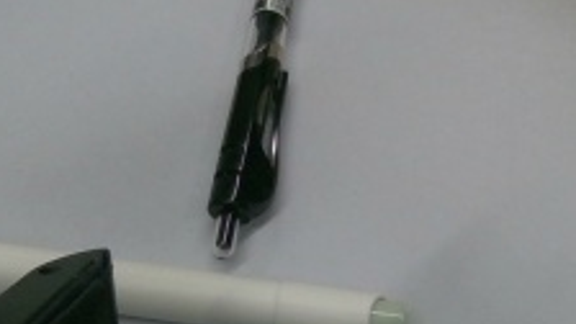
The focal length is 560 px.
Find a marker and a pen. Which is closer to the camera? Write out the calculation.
Marker: at (147, 291), depth ~ 12.6 cm
Pen: at (255, 111), depth ~ 14.8 cm
Comparison: 12.6 < 14.8
Closer to the camera: marker
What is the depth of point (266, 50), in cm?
16.0
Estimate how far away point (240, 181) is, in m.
0.140
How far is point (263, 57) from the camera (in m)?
0.158
